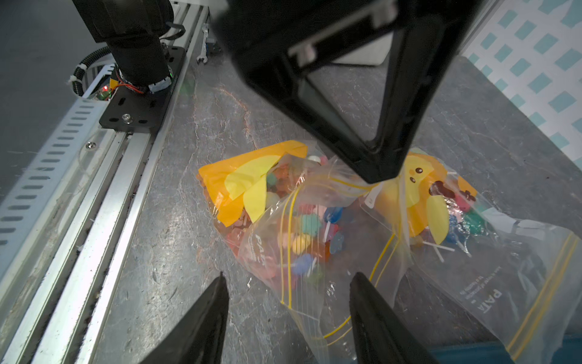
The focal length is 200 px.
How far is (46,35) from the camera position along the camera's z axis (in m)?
0.35

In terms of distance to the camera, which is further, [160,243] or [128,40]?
[128,40]

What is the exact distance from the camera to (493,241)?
20.5 cm

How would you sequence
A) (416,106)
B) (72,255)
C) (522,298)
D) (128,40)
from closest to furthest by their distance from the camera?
1. (416,106)
2. (522,298)
3. (72,255)
4. (128,40)

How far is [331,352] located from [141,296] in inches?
6.79

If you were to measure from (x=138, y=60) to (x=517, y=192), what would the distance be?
585 millimetres

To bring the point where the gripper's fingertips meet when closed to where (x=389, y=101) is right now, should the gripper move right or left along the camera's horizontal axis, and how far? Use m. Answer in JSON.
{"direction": "right", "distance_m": 0.039}

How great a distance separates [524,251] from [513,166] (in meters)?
0.24

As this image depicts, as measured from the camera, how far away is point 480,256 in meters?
0.20

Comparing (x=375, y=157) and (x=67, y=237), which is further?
(x=67, y=237)

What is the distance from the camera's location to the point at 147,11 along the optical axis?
0.748 ft

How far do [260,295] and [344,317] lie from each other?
8.1cm

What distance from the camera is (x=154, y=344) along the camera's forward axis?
0.16 metres

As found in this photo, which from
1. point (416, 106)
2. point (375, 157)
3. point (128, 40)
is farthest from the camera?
point (128, 40)

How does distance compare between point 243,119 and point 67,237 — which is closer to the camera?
point 67,237

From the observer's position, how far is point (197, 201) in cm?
23.4

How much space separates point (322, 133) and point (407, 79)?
0.03 meters

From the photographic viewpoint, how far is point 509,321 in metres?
0.15

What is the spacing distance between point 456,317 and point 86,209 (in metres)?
0.40

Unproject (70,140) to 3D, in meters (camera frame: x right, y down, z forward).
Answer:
(-0.266, -0.041, 0.250)

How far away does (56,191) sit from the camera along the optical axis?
0.21 metres

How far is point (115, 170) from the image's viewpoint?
0.24m

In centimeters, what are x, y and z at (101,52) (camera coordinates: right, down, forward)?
(-30.3, -18.8, 33.2)

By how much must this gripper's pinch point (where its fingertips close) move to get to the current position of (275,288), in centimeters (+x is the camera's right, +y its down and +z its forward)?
(-1.1, 4.7, 9.6)

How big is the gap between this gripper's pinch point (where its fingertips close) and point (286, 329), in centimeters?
11.5

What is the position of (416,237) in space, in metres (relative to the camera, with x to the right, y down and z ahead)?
(0.143, 0.063, 0.224)

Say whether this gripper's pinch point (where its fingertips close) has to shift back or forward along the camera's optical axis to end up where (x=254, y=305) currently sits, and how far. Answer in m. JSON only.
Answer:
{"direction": "forward", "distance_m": 0.092}
